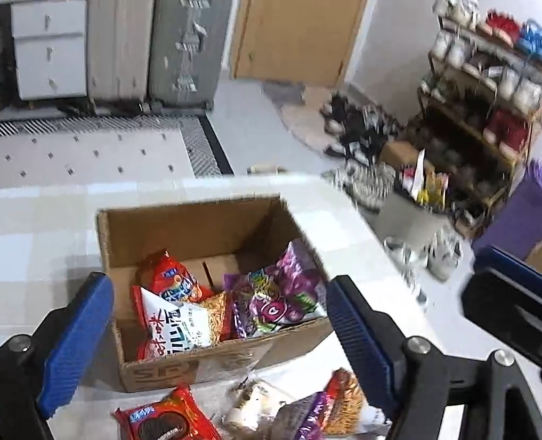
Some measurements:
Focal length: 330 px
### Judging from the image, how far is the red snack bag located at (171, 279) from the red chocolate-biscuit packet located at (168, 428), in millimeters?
Estimated: 182 mm.

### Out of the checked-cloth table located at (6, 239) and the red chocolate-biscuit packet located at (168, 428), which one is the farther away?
The checked-cloth table is farther.

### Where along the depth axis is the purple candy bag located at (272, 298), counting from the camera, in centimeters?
38.2 cm.

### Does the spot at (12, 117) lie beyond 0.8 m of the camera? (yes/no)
Yes.

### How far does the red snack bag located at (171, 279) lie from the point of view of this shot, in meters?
I'd say 0.383 m.

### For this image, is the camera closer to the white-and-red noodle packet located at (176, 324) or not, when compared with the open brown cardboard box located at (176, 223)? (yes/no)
Yes.

